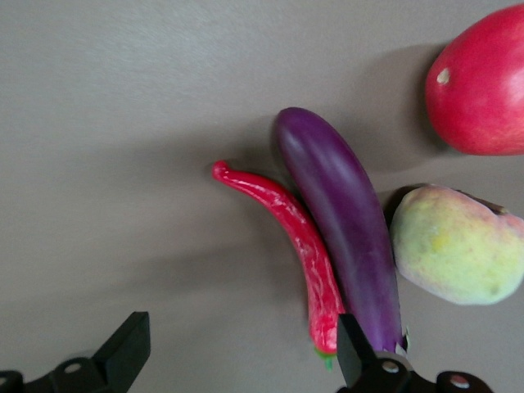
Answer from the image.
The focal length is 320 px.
* **sideways offset of the chili at (300, 237) from fingertips:** right by 1.3 inches
* **Image-frame vertical shift to point the jaws at the chili at (300, 237):** up
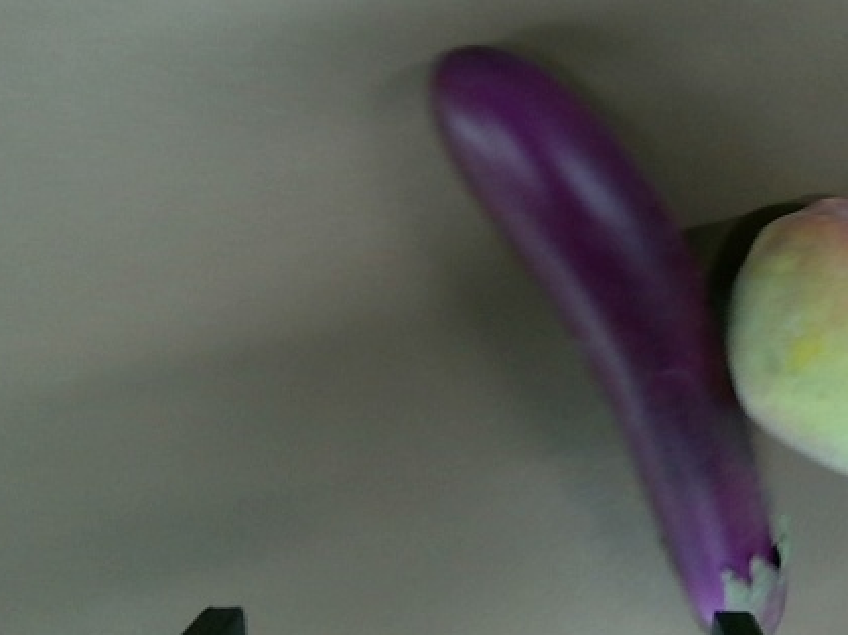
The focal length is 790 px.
* **sideways offset of the eggplant from fingertips:** right by 1.2 inches
* **Image-frame vertical shift to point the jaws at the eggplant:** up
